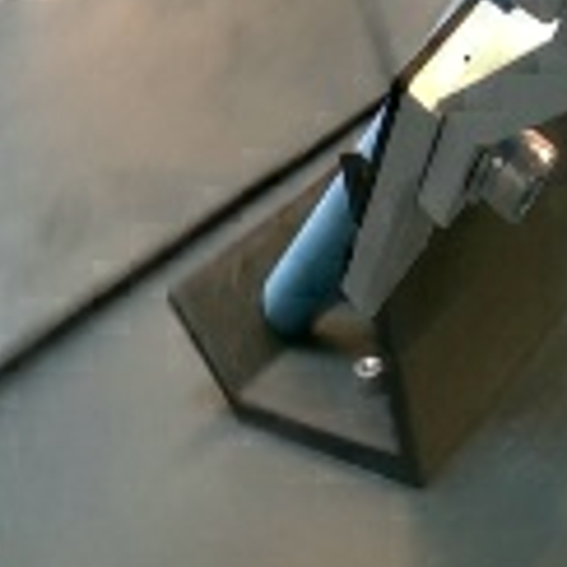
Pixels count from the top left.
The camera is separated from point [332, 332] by 0.285 m.
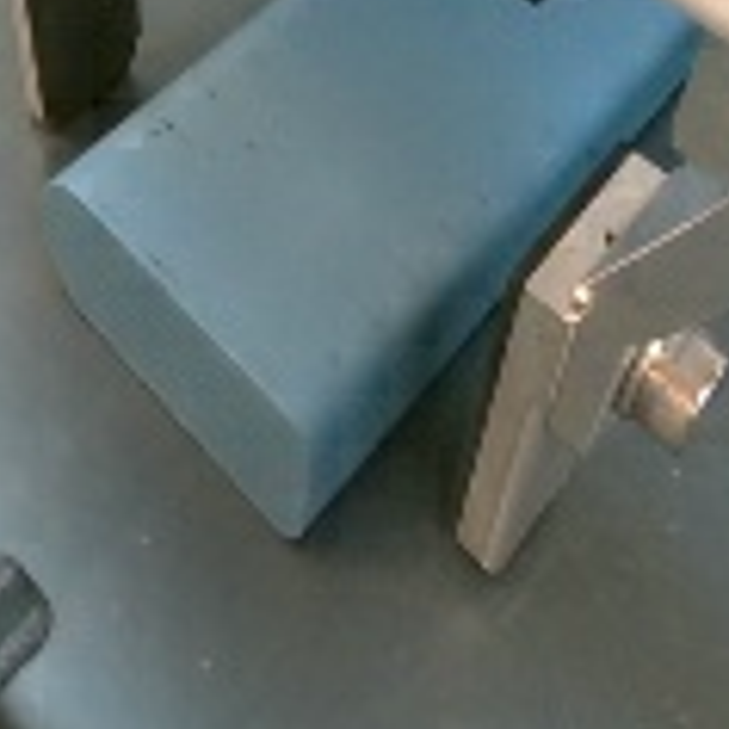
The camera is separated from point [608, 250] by 0.109 m.
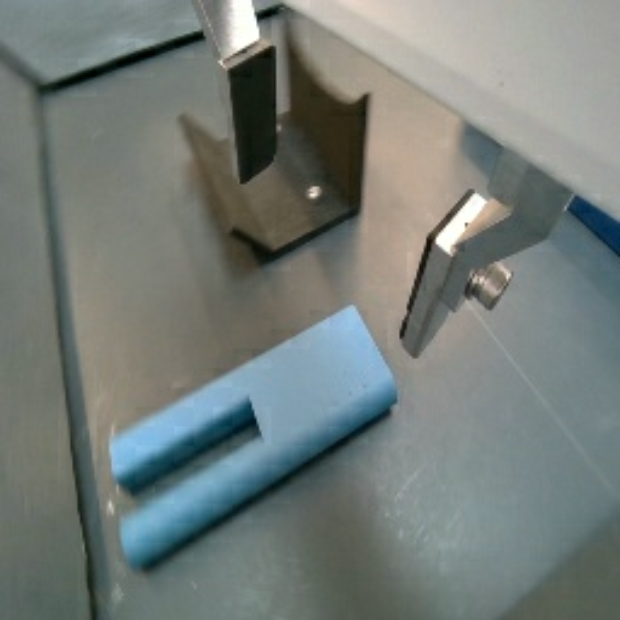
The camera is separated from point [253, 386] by 0.211 m.
